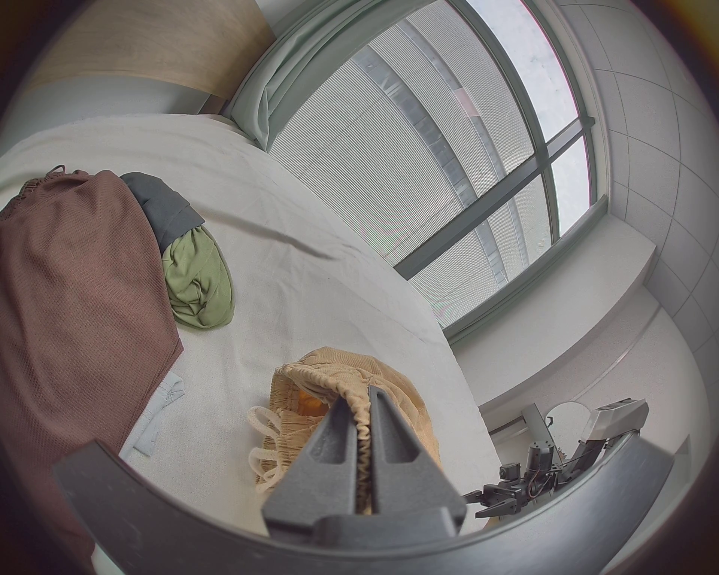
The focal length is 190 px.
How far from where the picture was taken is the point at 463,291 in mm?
1752

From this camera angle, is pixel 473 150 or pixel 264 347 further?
pixel 473 150

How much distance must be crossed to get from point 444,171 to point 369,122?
0.595 m

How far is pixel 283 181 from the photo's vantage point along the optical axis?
0.739 m

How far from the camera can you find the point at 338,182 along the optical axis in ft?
3.510

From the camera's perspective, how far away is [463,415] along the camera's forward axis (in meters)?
0.656

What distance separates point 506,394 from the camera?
4.991 feet

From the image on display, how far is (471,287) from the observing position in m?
1.737

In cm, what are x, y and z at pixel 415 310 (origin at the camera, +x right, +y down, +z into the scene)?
(32.8, 13.0, 110.3)

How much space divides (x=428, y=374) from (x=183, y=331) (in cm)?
70.7

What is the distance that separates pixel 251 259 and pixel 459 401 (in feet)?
3.042

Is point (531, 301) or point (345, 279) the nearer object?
point (345, 279)

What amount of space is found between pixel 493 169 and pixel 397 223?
0.902 meters

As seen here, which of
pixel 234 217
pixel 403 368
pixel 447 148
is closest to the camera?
pixel 234 217

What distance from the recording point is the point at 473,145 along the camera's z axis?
40.62 inches

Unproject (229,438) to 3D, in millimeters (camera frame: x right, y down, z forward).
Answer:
(-133, 155, 145)

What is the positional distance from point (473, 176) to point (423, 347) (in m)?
1.279

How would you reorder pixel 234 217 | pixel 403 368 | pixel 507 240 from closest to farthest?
pixel 234 217
pixel 403 368
pixel 507 240

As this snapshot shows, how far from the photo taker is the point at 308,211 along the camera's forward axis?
0.739 meters

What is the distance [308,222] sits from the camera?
67.0cm

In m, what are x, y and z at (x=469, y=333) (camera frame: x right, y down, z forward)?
(1.192, 0.490, 1.906)

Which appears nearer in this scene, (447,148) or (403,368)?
(403,368)

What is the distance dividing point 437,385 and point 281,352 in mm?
610
